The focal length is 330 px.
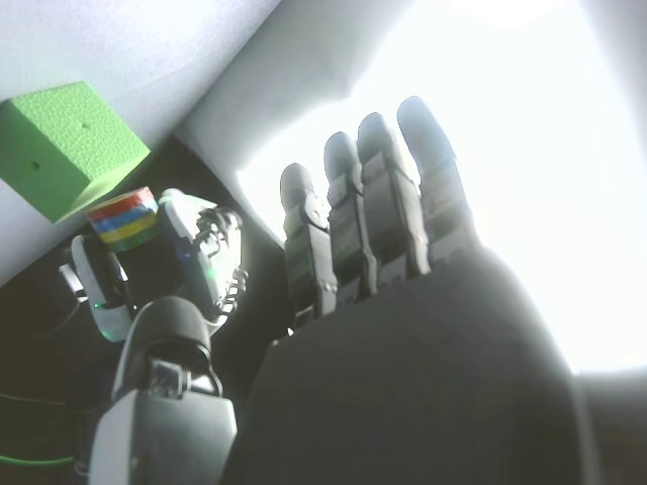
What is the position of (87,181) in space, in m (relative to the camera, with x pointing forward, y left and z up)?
(0.221, 0.174, 0.052)

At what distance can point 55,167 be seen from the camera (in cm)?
22.2

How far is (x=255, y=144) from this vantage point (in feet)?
1.691

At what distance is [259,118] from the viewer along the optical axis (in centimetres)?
48.7

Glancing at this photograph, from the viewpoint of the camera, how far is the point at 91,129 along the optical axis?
0.237 metres

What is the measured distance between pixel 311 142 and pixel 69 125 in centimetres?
31.0

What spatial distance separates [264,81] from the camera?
450 mm

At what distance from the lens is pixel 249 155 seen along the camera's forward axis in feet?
1.739

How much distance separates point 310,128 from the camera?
47.7 centimetres

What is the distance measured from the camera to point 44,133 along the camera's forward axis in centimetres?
21.1

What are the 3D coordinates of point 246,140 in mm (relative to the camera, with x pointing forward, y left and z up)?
(515, 154, 182)

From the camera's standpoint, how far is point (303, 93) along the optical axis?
445mm

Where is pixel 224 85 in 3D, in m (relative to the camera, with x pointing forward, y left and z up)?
(0.470, 0.171, 0.245)
